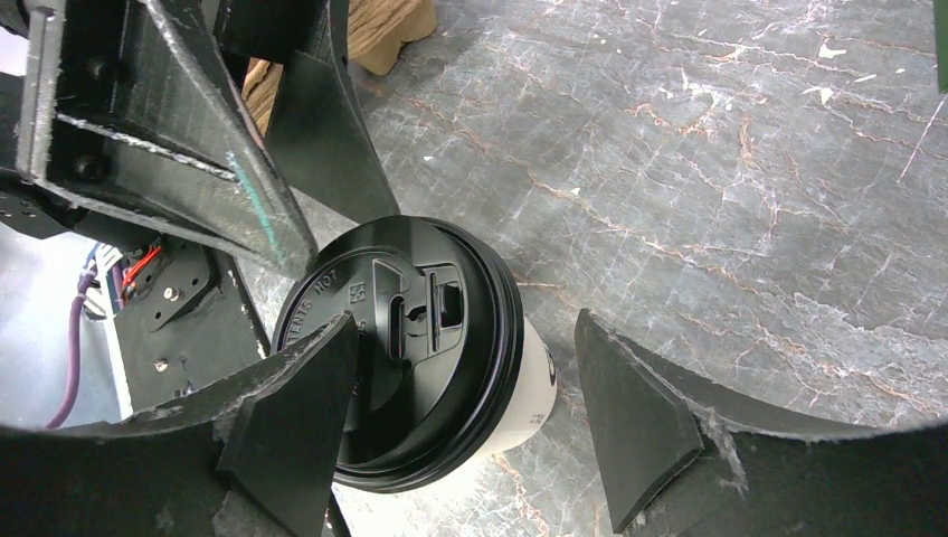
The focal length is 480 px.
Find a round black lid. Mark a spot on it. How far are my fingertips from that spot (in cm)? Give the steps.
Where the fingertips would meet: pixel (466, 324), depth ≈ 15.0 cm
Round black lid: pixel (423, 284), depth ≈ 14.2 cm
Ahead = object depth - fingertip depth = 14.2 - 15.0 = -0.8 cm
Right of the fingertips ≈ -1.3 cm
Down from the fingertips ≈ -1.2 cm
Distance = √(ahead² + right² + down²) = √((-0.8)² + (-1.3)² + (-1.2)²) = 1.9 cm
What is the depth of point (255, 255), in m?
0.15
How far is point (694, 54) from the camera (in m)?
0.27
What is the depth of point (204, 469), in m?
0.06
